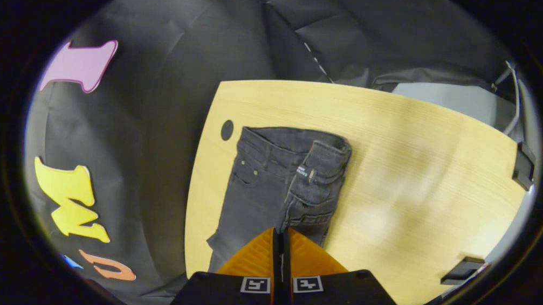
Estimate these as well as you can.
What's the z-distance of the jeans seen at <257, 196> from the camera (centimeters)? 31.0 cm
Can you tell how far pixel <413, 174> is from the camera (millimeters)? 150 mm
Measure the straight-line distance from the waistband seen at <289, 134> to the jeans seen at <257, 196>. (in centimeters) 14.2 cm
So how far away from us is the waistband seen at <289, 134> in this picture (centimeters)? 27.4 cm
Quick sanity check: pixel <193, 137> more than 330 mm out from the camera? yes
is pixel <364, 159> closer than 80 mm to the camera no
